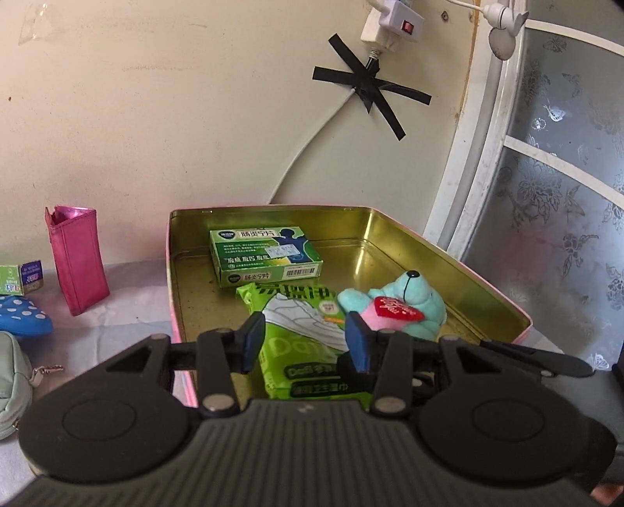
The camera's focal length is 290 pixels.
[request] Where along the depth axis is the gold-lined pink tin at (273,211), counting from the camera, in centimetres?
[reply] 37.4
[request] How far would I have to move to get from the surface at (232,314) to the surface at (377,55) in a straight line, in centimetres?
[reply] 37.7
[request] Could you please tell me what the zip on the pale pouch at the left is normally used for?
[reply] It is normally used to open and close the pouch.
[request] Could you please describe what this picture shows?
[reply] A black gripper is in front of an open, gold-lined tin holding a green box, a green packet and a soft toy bear, with a few small items on the cloth to the left and a wall behind.
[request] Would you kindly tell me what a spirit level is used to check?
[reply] A spirit level is used to check whether a surface is perfectly horizontal or vertical.
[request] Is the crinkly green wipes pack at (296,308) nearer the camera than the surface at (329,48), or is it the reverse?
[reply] crinkly green wipes pack at (296,308)
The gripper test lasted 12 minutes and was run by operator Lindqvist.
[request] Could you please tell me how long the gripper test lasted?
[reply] The gripper test lasted 12 minutes.
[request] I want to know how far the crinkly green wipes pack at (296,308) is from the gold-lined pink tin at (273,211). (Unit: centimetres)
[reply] 18.9
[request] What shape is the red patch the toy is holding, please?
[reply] A heart shape.
